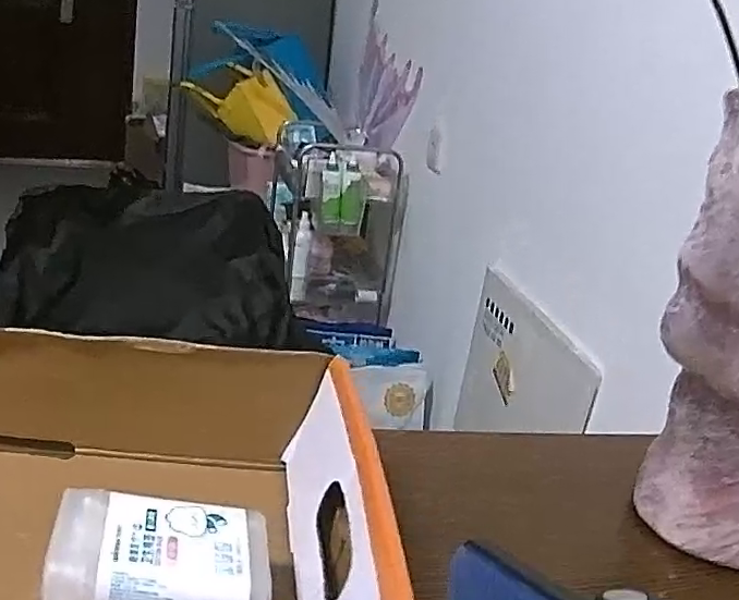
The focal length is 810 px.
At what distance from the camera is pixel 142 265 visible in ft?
4.50

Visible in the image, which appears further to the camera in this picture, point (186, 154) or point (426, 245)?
point (186, 154)

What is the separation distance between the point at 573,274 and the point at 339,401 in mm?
850

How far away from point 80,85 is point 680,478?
442.4 cm

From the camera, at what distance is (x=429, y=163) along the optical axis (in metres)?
1.79

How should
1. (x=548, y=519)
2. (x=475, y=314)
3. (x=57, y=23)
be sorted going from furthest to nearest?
(x=57, y=23) > (x=475, y=314) > (x=548, y=519)

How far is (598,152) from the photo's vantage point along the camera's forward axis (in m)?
1.11

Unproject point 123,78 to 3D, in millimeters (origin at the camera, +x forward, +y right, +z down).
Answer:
(4310, -1339, -1265)

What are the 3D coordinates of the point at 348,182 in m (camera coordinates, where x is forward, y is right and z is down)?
(1.779, -0.043, -0.258)

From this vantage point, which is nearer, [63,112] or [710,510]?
[710,510]

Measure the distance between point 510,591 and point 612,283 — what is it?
99.7 centimetres

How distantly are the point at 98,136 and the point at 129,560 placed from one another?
448.0cm

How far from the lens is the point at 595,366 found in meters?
1.08

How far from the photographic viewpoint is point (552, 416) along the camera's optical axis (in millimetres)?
1165

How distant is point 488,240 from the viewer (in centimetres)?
147.7

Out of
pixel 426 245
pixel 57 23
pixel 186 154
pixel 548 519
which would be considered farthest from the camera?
pixel 57 23

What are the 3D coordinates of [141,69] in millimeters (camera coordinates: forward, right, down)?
(4319, -1239, -1318)

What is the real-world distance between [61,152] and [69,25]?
0.75 metres

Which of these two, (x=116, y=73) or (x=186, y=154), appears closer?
(x=186, y=154)

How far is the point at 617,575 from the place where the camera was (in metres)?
0.39

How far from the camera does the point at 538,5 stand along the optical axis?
1.29m

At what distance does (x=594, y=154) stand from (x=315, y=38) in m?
1.91

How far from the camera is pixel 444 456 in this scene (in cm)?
47.9
